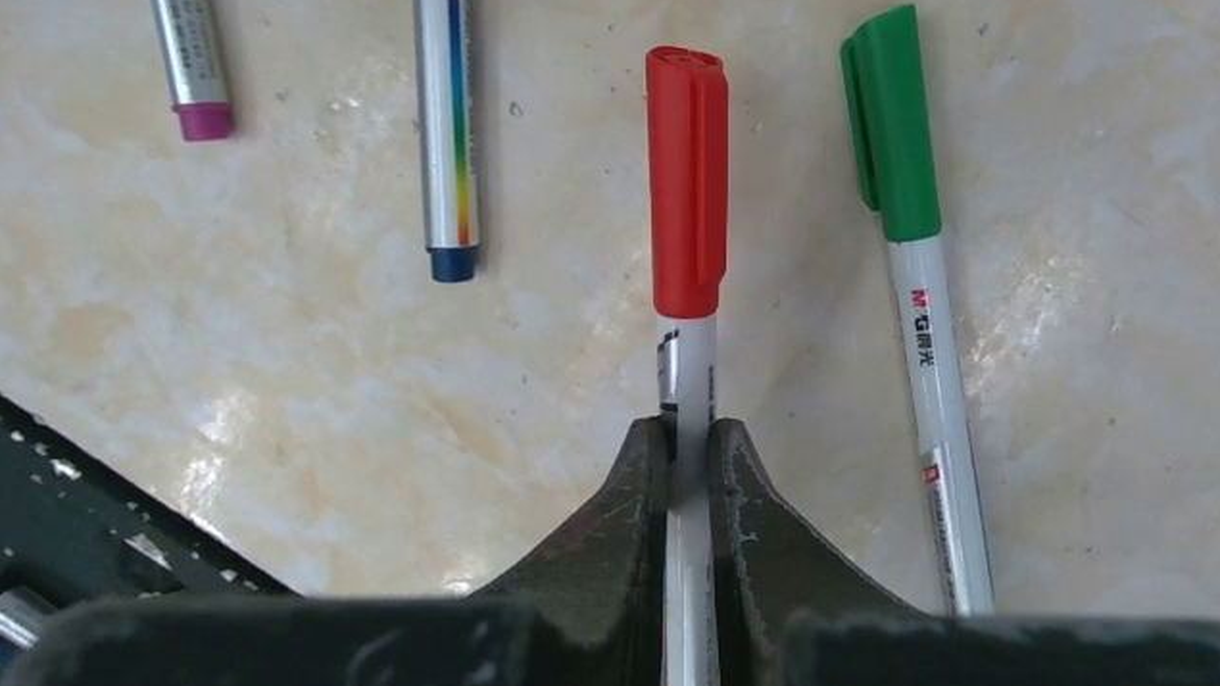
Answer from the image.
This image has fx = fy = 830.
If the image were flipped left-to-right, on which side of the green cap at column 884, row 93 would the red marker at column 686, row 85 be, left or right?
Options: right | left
right

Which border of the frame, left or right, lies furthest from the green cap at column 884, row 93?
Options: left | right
left

